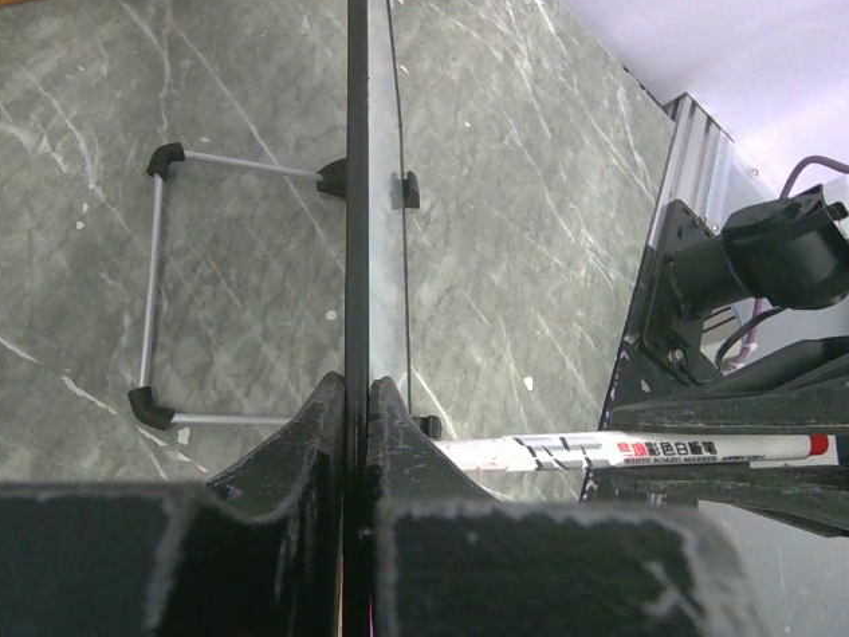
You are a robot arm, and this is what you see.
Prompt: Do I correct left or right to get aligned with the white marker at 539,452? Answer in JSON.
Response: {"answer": "right"}

